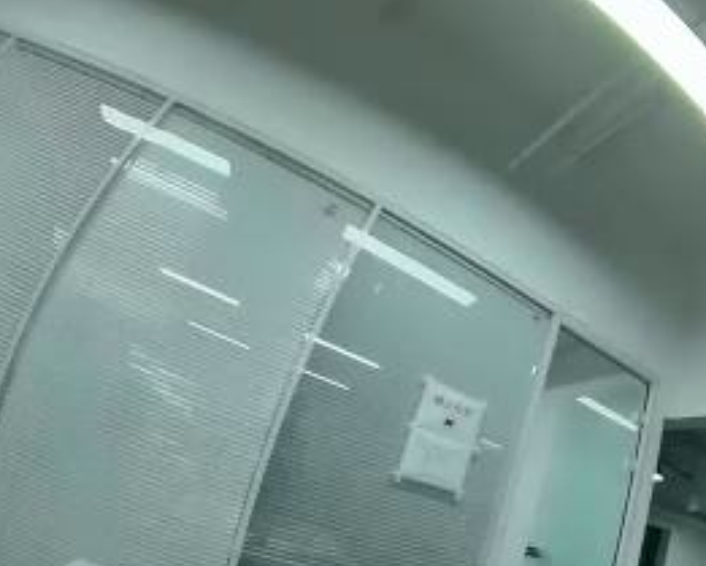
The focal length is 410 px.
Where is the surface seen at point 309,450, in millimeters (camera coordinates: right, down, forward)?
(-213, 669, 1707)

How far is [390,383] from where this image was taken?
6.169ft

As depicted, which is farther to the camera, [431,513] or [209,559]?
[431,513]

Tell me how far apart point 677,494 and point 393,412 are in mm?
5441

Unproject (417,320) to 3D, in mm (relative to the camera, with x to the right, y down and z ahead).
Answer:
(300, 175, 2015)

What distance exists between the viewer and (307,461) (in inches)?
66.52

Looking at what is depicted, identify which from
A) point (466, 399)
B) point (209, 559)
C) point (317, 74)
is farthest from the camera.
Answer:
point (317, 74)

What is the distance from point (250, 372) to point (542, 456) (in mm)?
1668

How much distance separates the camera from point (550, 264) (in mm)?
2352

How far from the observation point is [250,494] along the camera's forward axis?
1594mm

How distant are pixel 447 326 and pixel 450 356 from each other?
5.98 inches

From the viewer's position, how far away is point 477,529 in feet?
5.55

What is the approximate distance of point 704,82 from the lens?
1.24m

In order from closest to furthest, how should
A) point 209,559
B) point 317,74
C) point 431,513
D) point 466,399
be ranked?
point 209,559, point 431,513, point 466,399, point 317,74

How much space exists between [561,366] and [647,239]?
4.621 feet

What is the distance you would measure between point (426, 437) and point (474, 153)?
1666mm

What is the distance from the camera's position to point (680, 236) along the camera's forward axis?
2679 mm

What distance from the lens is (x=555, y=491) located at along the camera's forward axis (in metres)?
2.12

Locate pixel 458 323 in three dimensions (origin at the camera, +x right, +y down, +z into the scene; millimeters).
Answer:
(512, 191, 2057)

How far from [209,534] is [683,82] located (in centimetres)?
256.7

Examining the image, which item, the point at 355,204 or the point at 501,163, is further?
the point at 501,163

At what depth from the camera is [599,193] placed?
266.1 centimetres

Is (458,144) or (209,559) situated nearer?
(209,559)
